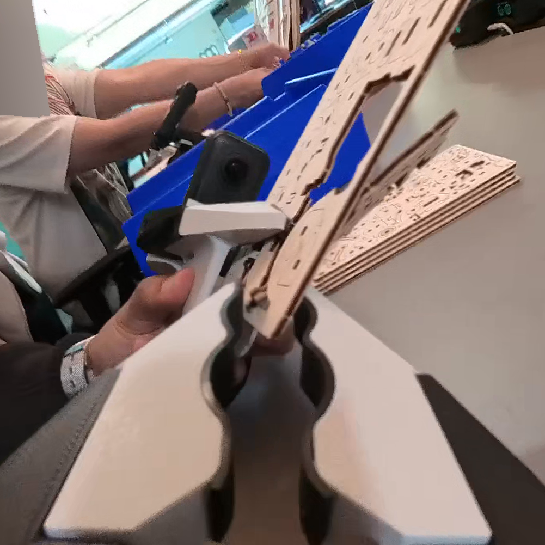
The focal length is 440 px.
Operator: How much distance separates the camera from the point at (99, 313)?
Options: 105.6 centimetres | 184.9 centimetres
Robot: 105.6 centimetres
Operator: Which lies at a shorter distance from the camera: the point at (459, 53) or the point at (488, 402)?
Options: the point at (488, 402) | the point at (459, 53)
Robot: the point at (488, 402)
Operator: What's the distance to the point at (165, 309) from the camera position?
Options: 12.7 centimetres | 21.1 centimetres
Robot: 21.1 centimetres
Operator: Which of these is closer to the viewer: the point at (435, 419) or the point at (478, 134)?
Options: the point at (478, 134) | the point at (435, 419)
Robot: the point at (435, 419)
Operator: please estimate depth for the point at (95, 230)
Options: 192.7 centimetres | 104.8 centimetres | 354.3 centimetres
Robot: 104.8 centimetres
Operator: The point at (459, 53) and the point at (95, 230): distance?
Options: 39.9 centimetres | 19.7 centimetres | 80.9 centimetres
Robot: 80.9 centimetres
